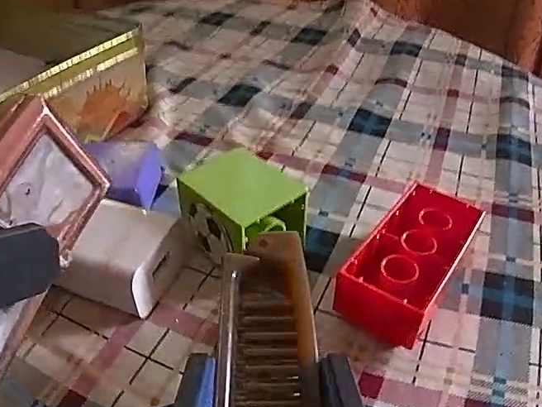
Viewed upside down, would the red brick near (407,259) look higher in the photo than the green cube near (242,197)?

yes

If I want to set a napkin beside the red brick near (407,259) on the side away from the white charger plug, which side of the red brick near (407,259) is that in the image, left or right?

right

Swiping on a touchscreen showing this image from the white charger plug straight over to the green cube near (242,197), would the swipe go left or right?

right

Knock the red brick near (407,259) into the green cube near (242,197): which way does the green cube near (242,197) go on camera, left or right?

left

